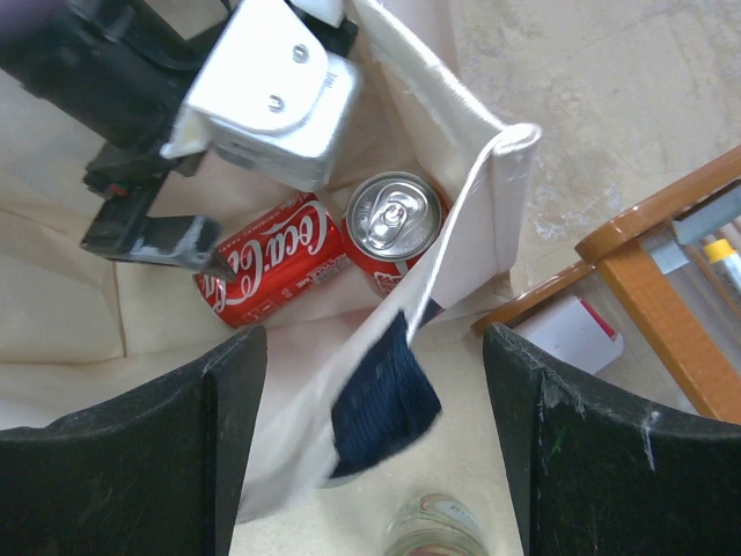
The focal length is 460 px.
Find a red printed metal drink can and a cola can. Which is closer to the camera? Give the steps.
Red printed metal drink can: at (286, 251), depth ≈ 31.6 cm
Cola can: at (395, 213), depth ≈ 26.0 cm
Comparison: 26.0 < 31.6
Answer: cola can
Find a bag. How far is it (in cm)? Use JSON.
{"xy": [94, 327], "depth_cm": 35.0}
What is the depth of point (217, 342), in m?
0.37
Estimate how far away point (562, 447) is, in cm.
8.6
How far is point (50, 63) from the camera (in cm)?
15.2
